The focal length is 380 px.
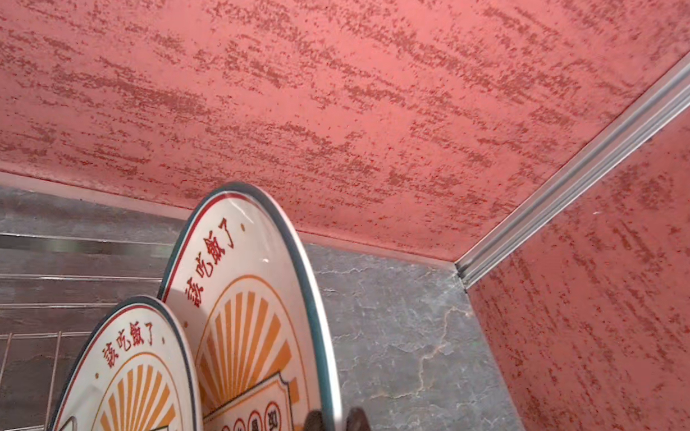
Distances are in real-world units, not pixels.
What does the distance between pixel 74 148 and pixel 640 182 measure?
0.66 m

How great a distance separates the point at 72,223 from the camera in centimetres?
35.7

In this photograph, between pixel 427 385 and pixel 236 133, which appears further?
pixel 427 385

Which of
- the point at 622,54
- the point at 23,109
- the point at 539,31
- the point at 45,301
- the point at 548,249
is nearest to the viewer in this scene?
the point at 45,301

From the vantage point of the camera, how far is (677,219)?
1.504 feet

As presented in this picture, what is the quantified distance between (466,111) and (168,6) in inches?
12.40

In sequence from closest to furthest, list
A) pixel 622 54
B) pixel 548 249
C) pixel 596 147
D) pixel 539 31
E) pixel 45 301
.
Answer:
1. pixel 45 301
2. pixel 539 31
3. pixel 622 54
4. pixel 596 147
5. pixel 548 249

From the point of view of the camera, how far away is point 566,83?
443mm

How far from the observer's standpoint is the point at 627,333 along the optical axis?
0.48 m

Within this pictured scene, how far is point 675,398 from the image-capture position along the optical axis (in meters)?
0.43

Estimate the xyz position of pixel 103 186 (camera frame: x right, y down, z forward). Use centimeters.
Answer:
(-26.9, -3.1, 40.9)

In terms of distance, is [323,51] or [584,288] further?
[584,288]

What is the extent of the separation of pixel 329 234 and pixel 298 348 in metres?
0.42

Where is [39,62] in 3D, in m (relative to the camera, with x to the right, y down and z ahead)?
(-0.253, -0.119, 0.302)

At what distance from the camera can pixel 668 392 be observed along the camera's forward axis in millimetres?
437

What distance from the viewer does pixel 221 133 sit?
0.39 meters

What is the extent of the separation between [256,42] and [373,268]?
0.32 meters

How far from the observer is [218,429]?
15.9 centimetres

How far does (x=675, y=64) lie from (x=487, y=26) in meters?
0.27

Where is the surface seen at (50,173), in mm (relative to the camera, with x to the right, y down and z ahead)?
(-311, -41, 385)

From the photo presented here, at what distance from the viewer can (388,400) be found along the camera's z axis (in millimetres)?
416

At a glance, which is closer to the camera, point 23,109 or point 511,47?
point 23,109

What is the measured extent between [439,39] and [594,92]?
0.23m
